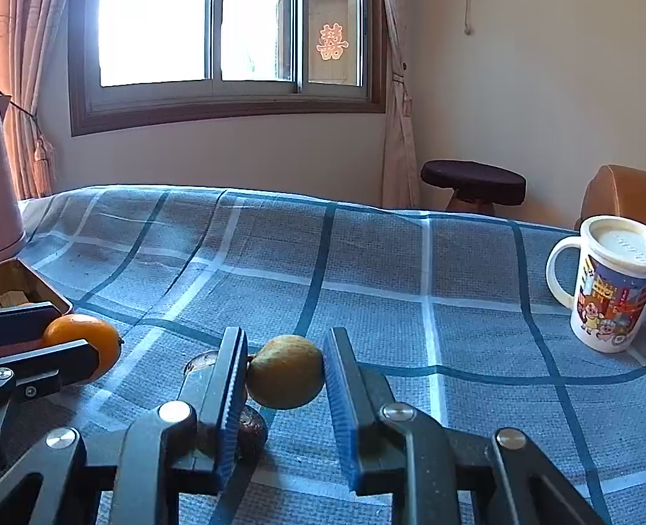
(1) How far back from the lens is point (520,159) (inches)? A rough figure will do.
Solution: Depth: 83 inches.
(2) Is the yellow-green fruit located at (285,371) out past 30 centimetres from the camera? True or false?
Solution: false
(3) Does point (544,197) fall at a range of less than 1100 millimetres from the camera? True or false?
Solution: false
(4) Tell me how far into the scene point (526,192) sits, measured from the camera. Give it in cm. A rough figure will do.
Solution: Around 214 centimetres.
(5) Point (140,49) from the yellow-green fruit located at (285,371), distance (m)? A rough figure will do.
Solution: My estimate is 1.46 metres.
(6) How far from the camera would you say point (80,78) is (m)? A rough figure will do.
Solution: 0.92 metres from the camera.
